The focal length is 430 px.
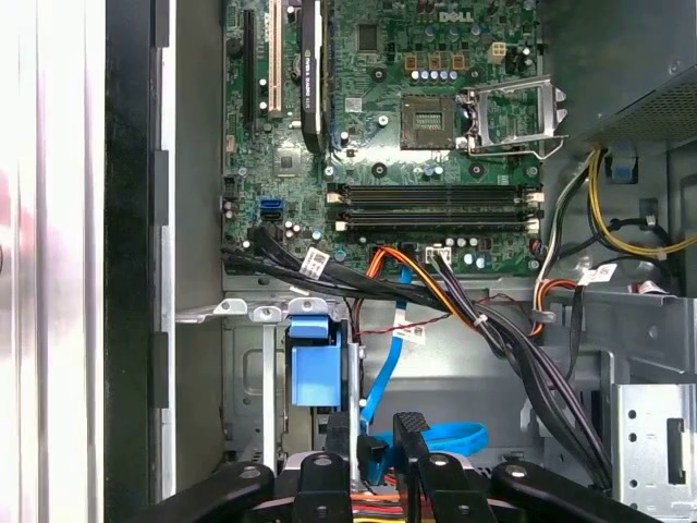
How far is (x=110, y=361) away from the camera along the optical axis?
17.3 centimetres

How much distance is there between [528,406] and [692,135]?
21.5 centimetres

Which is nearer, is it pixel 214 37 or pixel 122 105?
pixel 122 105

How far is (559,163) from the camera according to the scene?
1.126 ft

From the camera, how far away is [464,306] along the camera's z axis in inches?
10.88

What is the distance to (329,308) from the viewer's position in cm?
19.3

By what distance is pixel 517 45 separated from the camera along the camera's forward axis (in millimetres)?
335

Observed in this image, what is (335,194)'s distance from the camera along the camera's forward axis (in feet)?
1.030

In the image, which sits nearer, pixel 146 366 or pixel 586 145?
pixel 146 366

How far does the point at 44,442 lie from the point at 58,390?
1.73 inches

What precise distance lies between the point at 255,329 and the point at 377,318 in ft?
0.319

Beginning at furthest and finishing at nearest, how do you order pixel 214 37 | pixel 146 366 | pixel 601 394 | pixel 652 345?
pixel 601 394 → pixel 214 37 → pixel 652 345 → pixel 146 366

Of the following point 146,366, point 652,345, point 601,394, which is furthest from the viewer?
point 601,394

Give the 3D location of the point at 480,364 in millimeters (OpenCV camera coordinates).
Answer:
(109, 79, 348)

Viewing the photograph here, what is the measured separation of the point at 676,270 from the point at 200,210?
0.346 meters

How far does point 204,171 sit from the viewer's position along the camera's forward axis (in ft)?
0.930

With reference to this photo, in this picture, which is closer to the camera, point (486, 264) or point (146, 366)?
point (146, 366)

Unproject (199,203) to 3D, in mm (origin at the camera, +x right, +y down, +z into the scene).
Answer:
(-91, -39, 271)

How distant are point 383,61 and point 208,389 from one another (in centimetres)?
27.8

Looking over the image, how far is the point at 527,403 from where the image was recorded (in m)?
0.287

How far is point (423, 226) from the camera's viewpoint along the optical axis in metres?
0.316

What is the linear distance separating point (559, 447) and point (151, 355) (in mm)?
288

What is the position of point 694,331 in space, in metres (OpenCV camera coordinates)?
(0.153, 0.029, 0.187)
